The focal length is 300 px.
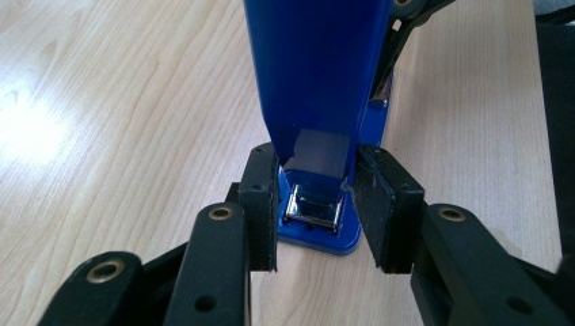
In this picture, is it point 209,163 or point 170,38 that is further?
point 170,38

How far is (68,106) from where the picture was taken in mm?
201

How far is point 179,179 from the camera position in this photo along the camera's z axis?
17.1 cm

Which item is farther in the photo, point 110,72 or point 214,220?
point 110,72

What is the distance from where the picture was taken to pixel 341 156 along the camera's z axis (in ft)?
0.290

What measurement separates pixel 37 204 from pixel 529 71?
31.5 cm

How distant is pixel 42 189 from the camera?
0.175m

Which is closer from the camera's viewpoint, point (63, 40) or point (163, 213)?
point (163, 213)

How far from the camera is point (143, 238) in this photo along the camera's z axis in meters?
0.158

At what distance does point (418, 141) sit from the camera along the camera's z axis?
0.172 metres

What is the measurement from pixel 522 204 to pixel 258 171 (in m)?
0.150

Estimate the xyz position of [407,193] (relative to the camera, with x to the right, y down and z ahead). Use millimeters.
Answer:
(29, 7, 71)

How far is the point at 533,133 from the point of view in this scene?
6.70 inches

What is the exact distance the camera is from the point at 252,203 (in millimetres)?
73

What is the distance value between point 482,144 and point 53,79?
29.1cm

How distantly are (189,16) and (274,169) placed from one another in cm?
20.3

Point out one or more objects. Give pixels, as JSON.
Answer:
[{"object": "blue stapler", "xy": [315, 67]}]

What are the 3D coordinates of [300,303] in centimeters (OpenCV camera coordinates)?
(0.6, 6.6, 13.9)
